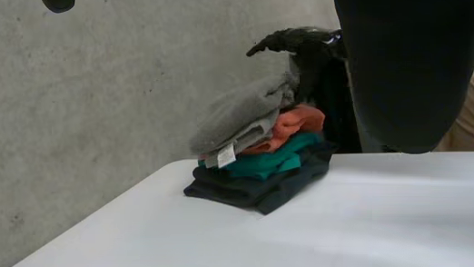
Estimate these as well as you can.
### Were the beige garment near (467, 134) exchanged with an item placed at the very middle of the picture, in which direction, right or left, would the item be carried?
right

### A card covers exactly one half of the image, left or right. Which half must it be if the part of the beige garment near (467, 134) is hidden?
right

